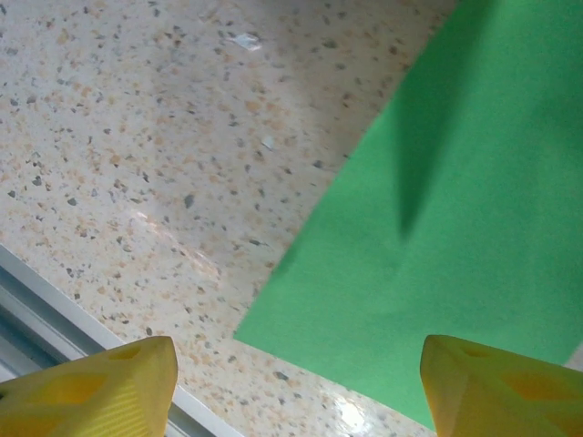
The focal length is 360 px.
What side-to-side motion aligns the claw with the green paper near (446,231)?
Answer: Something like 4.9 cm right.
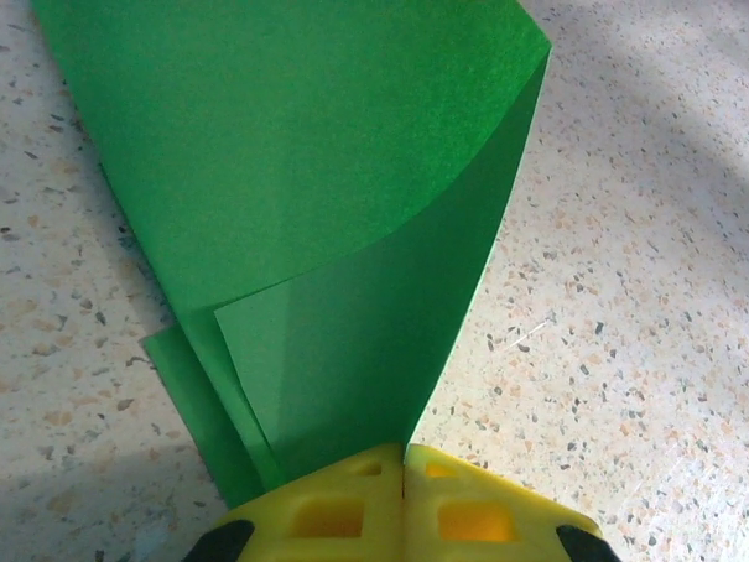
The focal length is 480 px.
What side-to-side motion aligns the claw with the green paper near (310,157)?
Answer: Something like 2.9 cm left.
